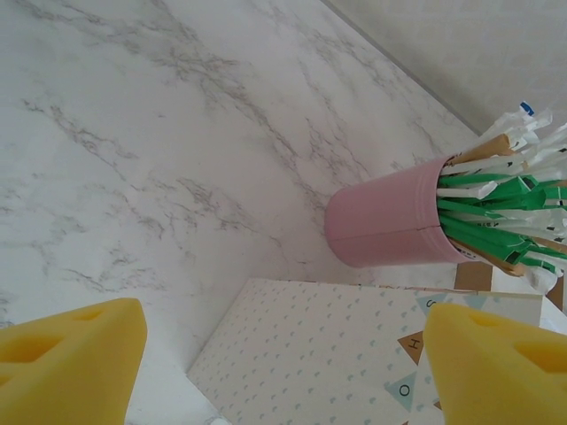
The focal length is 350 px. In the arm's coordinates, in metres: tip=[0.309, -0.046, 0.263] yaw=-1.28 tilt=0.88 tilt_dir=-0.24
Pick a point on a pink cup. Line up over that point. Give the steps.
Pink cup: pixel (381, 220)
Going straight down, the gripper lands at: (137, 295)
Offset right in the picture ≈ 0.210 m
Offset up in the picture ≈ 0.077 m
Picture right, in the arm's axes = (cos(yaw), sin(yaw)) = (cos(-1.28), sin(-1.28)) = (0.287, -0.958)
Picture up, in the arm's axes = (-sin(yaw), cos(yaw)) = (0.958, 0.287)
Move = offset right × picture right + offset up × picture up = 0.210 × (0.287, -0.958) + 0.077 × (0.958, 0.287) = (0.134, -0.179) m
New position = tip + move = (0.309, -0.046) + (0.134, -0.179) = (0.443, -0.225) m
Length of the move = √(0.134² + (-0.179)²) = 0.224 m
Lined up before the move (within 0.02 m)? 0.224 ≥ 0.02, so no
